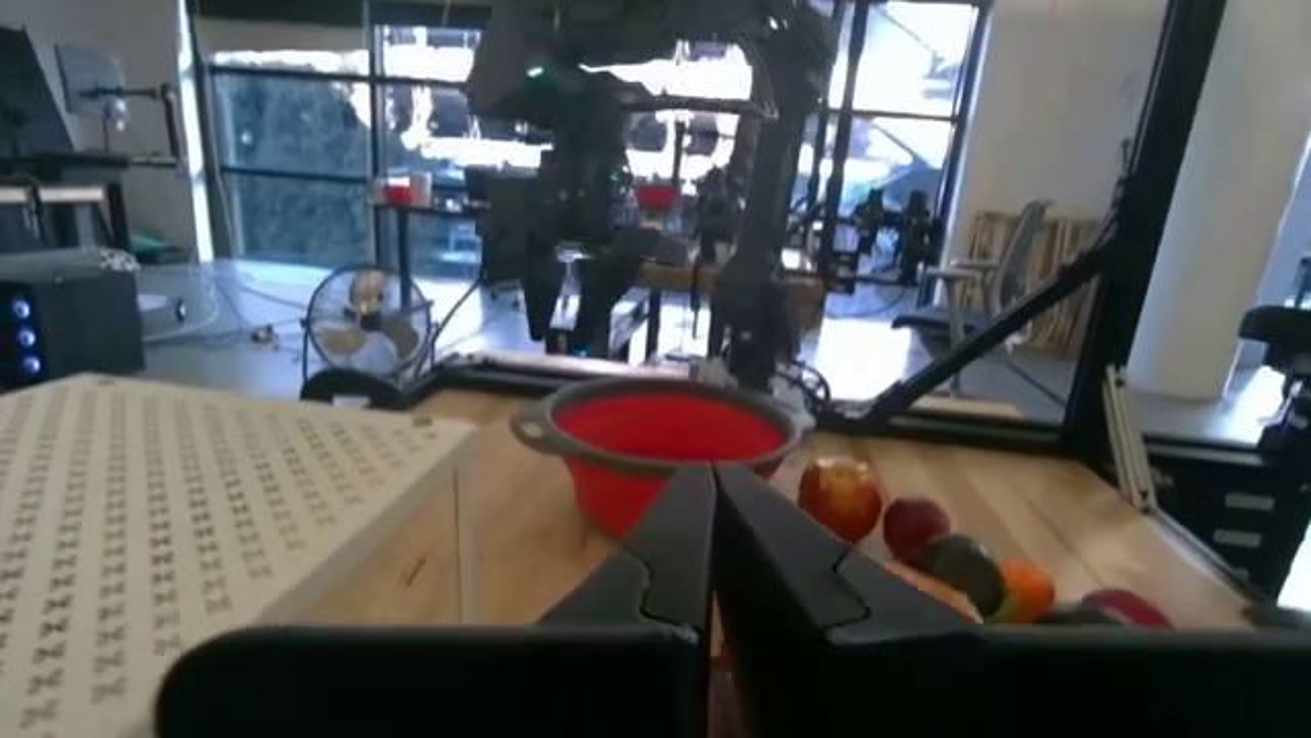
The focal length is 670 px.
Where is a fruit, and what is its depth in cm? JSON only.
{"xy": [840, 499], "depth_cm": 49.9}
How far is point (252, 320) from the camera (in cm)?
391.6
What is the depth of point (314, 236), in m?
4.28
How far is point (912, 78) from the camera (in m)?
3.54
